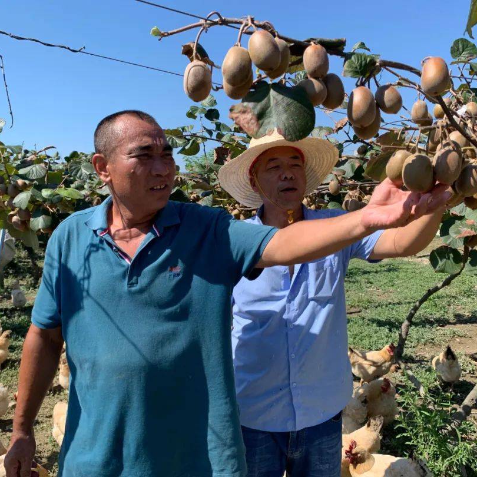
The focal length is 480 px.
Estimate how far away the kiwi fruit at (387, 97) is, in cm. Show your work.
Edges: (389, 84), (389, 114)
Physical span ≈ 5.9 cm
Span in the image = 114 − 84 = 30 px
Depth = focal length × physical span ÷ span in the image = 480 × 5.9 ÷ 30 = 94.4 cm
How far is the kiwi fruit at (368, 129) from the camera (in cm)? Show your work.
Edges: (355, 134), (380, 114)
Physical span ≈ 6.6 cm
Span in the image = √((380 − 355)² + (134 − 114)²) = 32 px
Depth = focal length × physical span ÷ span in the image = 480 × 6.6 ÷ 32 = 99.0 cm
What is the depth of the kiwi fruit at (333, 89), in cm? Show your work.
Edges: (333, 73), (333, 109)
Physical span ≈ 7.0 cm
Span in the image = 109 − 73 = 36 px
Depth = focal length × physical span ÷ span in the image = 480 × 7.0 ÷ 36 = 93.3 cm
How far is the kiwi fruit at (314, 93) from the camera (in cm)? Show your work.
Edges: (303, 79), (322, 104)
Physical span ≈ 5.7 cm
Span in the image = √((322 − 303)² + (104 − 79)²) = 31 px
Depth = focal length × physical span ÷ span in the image = 480 × 5.7 ÷ 31 = 88.3 cm
